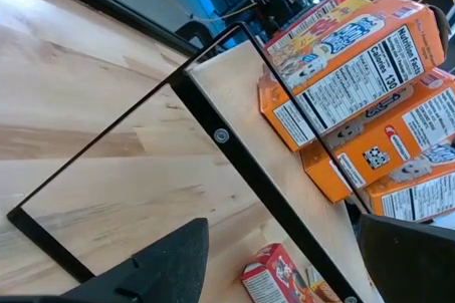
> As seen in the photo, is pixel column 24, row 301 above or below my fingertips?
below
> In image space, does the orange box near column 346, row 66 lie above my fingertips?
yes
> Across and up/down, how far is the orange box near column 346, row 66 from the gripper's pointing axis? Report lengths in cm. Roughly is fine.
right by 5 centimetres and up by 5 centimetres
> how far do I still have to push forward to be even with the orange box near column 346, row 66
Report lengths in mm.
about 118 millimetres
